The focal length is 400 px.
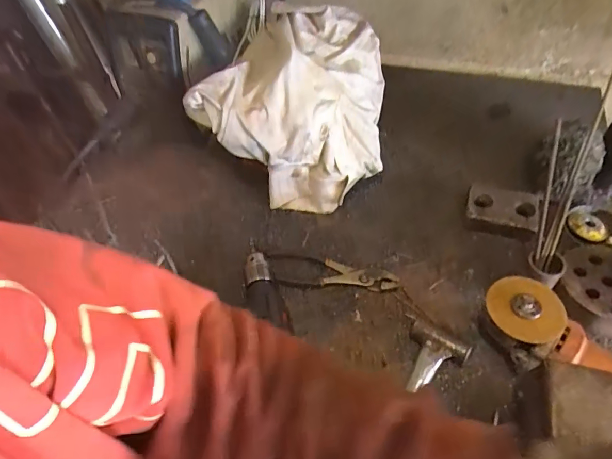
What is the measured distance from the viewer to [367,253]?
1.967ft

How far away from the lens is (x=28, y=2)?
0.947 m

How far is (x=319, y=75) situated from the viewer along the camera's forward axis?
54.1 cm

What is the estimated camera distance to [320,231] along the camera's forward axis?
602 millimetres

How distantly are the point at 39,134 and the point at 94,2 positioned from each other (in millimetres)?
356

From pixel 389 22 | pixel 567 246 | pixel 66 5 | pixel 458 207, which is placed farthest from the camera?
pixel 66 5

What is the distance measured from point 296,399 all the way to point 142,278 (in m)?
0.121

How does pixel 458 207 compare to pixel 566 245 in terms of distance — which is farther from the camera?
pixel 458 207

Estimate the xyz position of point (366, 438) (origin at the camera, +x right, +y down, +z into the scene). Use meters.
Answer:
(0.035, 0.122, 0.232)

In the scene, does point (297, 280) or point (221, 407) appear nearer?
point (221, 407)

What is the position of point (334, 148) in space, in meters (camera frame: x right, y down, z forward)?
(0.041, -0.117, 0.573)

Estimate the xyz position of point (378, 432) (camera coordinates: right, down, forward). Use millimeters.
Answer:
(42, 117, 229)

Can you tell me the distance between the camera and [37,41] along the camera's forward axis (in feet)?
3.239

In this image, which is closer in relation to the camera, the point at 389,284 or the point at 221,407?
the point at 221,407

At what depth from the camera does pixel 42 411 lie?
18.7 centimetres

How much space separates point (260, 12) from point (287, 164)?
0.216m

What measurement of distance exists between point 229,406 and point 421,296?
35.5 cm

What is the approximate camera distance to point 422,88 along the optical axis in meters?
0.692

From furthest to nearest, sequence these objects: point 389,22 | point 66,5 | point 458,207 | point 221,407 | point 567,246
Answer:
point 66,5 > point 389,22 > point 458,207 > point 567,246 > point 221,407

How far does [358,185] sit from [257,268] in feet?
0.727

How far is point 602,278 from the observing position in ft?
1.597

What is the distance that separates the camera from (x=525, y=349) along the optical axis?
43.1 centimetres

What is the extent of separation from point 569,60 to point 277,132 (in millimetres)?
606
